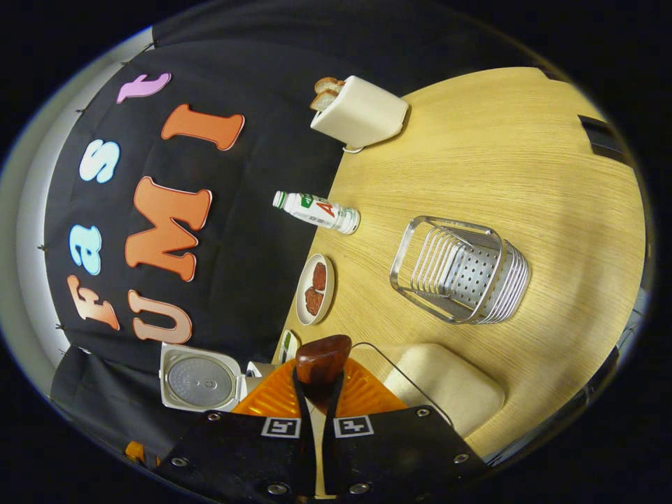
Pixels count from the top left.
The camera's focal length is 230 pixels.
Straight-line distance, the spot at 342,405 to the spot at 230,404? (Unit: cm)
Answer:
59.0
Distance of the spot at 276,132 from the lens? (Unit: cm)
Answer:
65.0
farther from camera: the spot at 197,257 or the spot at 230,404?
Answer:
spot at 197,257
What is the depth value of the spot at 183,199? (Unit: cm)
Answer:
61.5
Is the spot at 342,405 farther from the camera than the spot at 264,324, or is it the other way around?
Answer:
spot at 264,324
